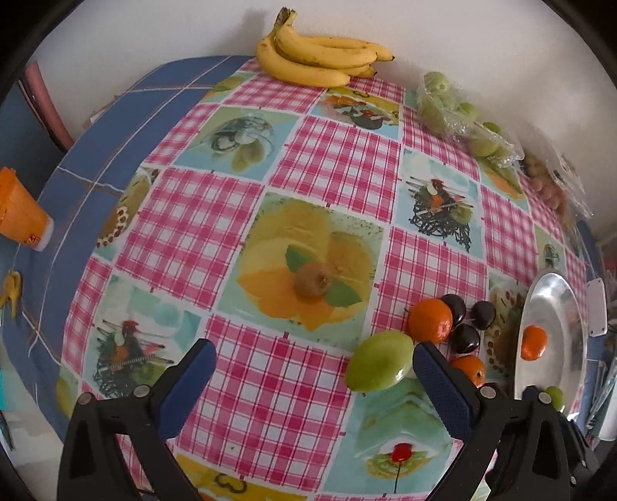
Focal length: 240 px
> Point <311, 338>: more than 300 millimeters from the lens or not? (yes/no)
no
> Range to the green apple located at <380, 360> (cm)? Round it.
Close to 14 centimeters.
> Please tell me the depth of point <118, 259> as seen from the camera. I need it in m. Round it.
Maybe 0.17 meters.
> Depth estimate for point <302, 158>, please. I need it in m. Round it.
The depth is 0.22 meters.
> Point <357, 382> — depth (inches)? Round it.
Estimated at 6 inches.
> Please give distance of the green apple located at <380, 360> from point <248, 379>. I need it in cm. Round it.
I'd say 9 centimeters.
